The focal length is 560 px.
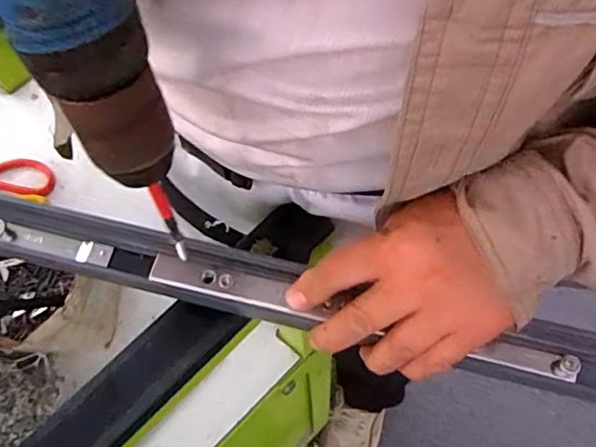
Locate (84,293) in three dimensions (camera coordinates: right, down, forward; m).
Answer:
(-0.222, 0.075, 0.580)

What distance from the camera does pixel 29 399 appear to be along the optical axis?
1.860 feet

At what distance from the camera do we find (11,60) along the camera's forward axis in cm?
78.5

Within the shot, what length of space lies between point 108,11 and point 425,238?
0.17 m

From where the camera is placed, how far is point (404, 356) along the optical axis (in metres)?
0.31

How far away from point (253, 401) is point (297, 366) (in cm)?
6.0

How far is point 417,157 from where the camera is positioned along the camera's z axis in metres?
0.24

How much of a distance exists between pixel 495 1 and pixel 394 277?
0.14 m

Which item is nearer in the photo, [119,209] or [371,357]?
[371,357]

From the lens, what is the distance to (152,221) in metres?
0.74

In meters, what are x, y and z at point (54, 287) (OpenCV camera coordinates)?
(-0.287, 0.078, 0.657)

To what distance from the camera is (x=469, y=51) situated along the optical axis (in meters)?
0.19

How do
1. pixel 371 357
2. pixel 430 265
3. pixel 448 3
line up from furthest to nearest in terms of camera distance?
pixel 371 357, pixel 430 265, pixel 448 3

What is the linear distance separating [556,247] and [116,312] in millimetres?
503

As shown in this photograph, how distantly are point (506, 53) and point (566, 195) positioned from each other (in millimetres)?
123

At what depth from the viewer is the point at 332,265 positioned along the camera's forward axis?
12.13 inches

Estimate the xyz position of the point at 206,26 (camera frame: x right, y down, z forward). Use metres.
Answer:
(-0.039, -0.082, 0.253)

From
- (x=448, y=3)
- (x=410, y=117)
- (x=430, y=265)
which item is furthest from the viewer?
(x=430, y=265)

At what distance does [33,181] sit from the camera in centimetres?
74.0

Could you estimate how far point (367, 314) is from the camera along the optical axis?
30.1 cm

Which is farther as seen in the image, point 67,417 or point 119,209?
point 119,209

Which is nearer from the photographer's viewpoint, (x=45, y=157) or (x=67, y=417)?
(x=67, y=417)

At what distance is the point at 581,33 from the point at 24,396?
588 mm
